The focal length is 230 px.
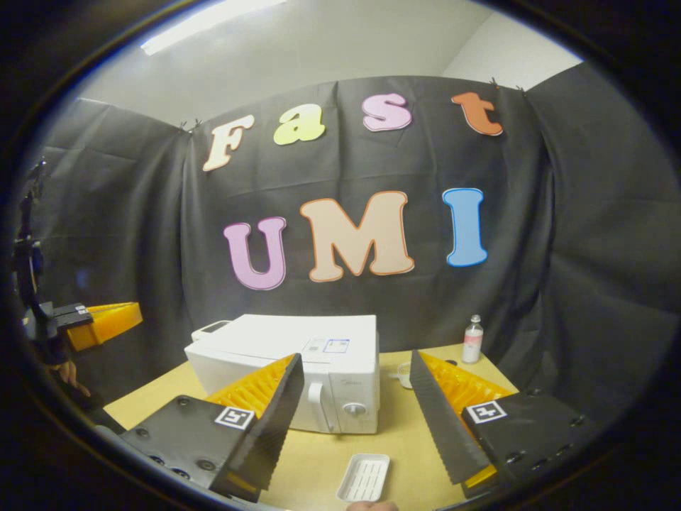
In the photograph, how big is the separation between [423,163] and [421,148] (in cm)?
7.2

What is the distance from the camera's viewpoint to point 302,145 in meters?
0.80

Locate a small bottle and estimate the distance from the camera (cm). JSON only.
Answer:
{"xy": [472, 339], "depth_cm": 58.1}

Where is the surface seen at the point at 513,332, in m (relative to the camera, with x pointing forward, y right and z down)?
(0.702, 0.714, 0.361)

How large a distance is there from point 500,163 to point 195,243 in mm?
1310

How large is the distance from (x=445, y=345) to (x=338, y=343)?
1.740ft

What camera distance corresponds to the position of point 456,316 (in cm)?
73.8

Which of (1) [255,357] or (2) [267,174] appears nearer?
(1) [255,357]

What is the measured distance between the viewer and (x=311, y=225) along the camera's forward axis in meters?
0.81

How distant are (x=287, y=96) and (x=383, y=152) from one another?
1.903 ft

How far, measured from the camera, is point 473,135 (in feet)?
2.22

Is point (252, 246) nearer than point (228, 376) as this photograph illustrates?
No

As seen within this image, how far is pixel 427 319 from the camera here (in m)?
0.76

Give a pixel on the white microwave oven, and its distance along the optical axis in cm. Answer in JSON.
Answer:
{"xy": [336, 371], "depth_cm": 33.4}

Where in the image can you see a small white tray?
[364, 477]

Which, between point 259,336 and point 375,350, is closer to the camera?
point 375,350

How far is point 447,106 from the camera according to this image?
681 mm

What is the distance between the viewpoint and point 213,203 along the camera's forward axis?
0.84 metres

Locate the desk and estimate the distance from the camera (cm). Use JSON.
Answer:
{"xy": [408, 426], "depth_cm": 36.9}

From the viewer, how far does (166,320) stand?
2.711ft

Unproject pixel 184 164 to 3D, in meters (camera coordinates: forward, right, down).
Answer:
(0.873, -0.801, -0.526)
